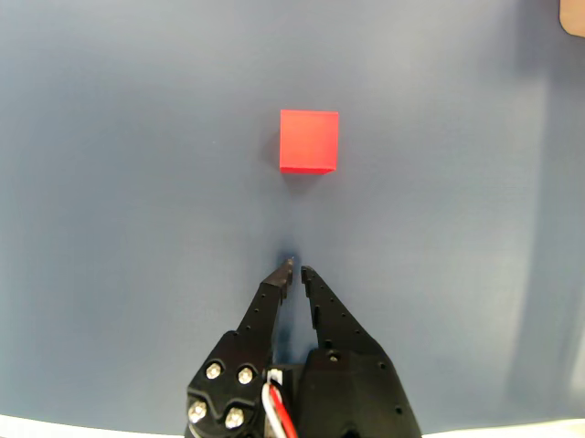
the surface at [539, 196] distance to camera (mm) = 153
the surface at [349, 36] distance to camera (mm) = 147
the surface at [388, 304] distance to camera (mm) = 155
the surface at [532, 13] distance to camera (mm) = 146
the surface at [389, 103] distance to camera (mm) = 149
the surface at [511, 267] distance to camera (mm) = 155
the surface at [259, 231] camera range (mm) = 152
